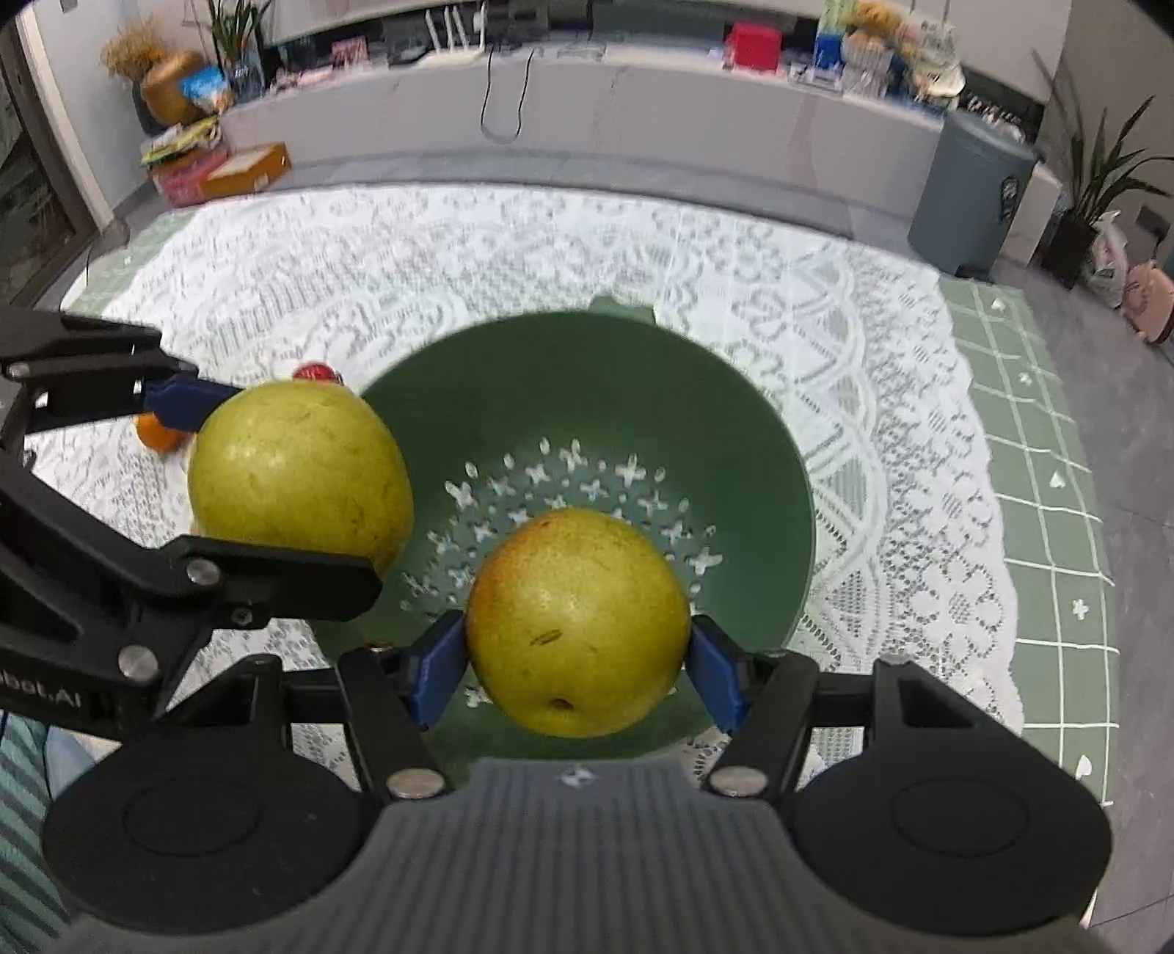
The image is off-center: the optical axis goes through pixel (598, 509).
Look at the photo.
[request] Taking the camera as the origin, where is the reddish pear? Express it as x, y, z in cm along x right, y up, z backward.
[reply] (0.0, -2.8, -11.5)
